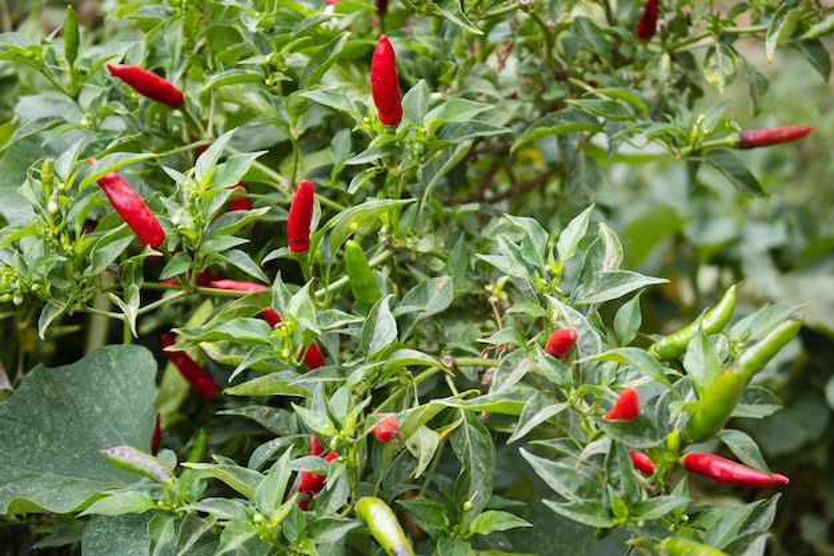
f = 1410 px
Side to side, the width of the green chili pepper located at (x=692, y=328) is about 0.4 in.
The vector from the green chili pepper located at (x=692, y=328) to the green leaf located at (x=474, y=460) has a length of 4.9 in.
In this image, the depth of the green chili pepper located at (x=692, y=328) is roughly 27.0 in.
